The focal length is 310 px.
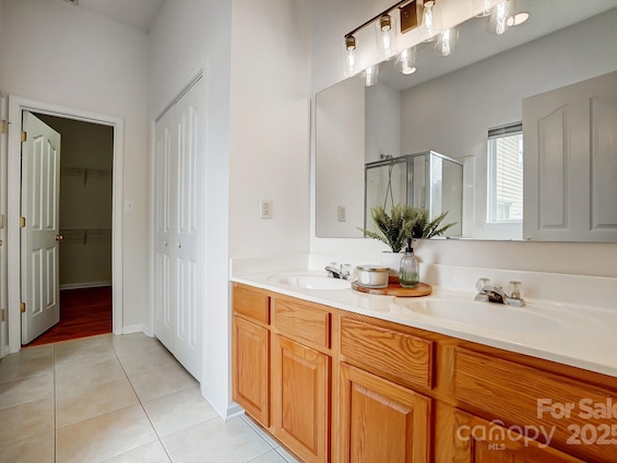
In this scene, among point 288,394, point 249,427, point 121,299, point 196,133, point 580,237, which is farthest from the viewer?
point 121,299

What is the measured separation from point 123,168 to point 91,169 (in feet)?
8.27

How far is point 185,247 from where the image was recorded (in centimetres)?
219

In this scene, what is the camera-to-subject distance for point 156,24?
2.78 metres

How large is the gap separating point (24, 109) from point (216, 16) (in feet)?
6.22

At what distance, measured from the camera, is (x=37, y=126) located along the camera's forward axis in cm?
262

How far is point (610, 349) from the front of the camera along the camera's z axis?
2.18 feet

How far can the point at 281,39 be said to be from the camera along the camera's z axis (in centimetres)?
183

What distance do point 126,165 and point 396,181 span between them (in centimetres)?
251

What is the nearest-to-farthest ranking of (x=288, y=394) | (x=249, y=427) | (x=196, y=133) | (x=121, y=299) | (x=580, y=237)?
(x=580, y=237), (x=288, y=394), (x=249, y=427), (x=196, y=133), (x=121, y=299)

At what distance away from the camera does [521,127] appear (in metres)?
1.15

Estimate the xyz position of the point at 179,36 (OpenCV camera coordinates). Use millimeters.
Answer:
(-954, -1439, 2296)

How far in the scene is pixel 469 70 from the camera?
4.27ft

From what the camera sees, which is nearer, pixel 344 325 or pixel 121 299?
pixel 344 325

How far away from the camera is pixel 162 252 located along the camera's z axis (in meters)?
2.65

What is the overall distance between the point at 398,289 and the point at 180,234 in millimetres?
1650

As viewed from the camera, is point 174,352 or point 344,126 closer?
point 344,126

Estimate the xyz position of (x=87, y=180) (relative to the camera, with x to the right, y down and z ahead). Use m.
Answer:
(-3.38, -0.78, 4.71)

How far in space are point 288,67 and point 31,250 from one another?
254 centimetres

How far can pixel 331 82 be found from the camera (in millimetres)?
1863

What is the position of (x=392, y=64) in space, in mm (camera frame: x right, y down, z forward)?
(411, -818, 1556)

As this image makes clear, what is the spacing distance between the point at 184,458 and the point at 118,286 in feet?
6.39

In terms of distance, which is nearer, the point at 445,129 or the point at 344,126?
the point at 445,129
